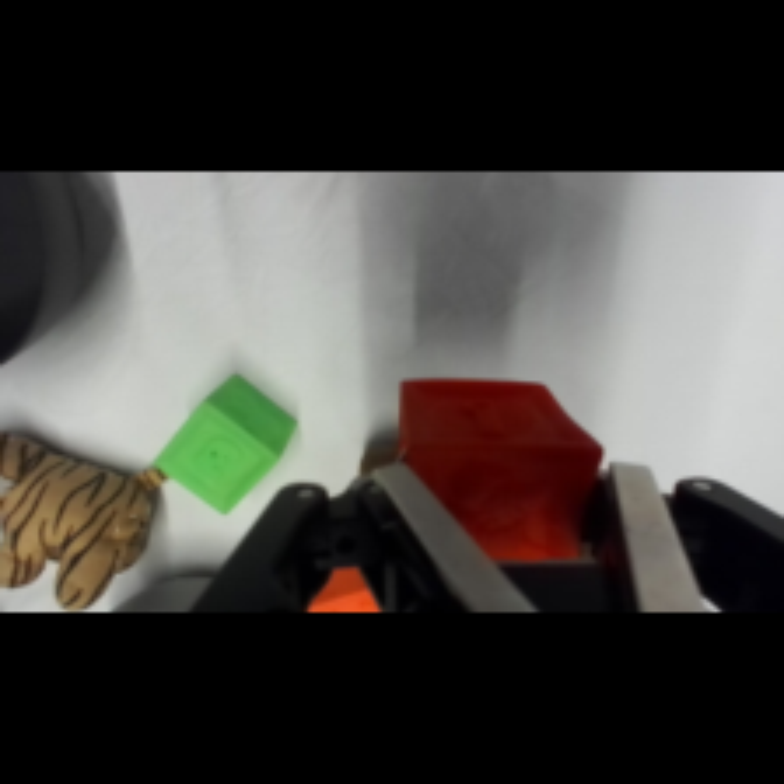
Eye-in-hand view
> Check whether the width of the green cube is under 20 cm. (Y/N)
Y
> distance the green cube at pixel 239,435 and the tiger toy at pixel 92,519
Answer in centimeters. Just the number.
11.5
